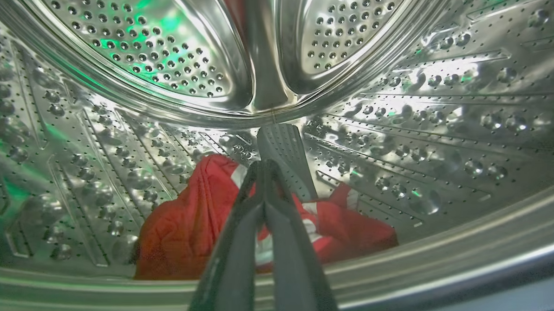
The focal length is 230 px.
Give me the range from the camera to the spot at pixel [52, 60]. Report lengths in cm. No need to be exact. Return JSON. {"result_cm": 20}
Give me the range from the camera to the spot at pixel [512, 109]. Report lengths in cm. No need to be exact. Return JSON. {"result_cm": 17}
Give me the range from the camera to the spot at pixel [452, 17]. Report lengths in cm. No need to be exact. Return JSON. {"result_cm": 21}
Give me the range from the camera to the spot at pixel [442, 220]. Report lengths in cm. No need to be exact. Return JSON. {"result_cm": 17}
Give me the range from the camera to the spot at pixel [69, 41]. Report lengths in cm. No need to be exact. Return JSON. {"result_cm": 21}
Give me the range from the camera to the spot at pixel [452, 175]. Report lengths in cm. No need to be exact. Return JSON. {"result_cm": 18}
